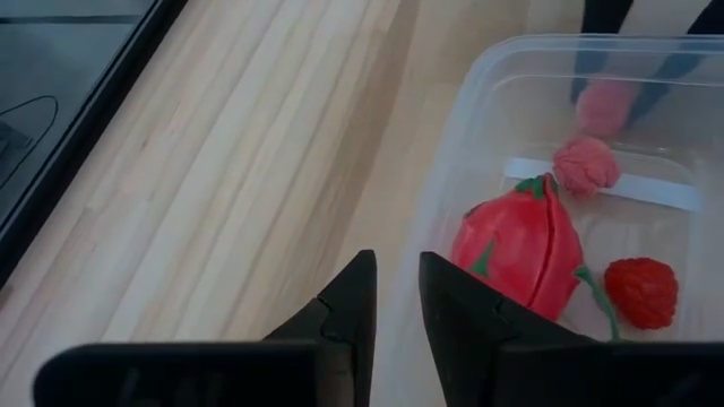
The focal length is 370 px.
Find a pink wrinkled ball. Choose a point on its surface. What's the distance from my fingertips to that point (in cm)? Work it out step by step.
Where the fingertips would meet: pixel (398, 270), depth ≈ 11.0 cm
Pink wrinkled ball: pixel (584, 166), depth ≈ 16.7 cm
Ahead = object depth - fingertip depth = 16.7 - 11.0 = 5.7 cm
Right of the fingertips ≈ 9.1 cm
Down from the fingertips ≈ -3.7 cm
Distance = √(ahead² + right² + down²) = √(5.7² + 9.1² + (-3.7)²) = 11.4 cm
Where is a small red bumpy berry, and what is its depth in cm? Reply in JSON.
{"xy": [640, 291], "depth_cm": 13.9}
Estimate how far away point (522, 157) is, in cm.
20.2
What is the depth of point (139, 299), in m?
0.244
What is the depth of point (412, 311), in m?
0.186
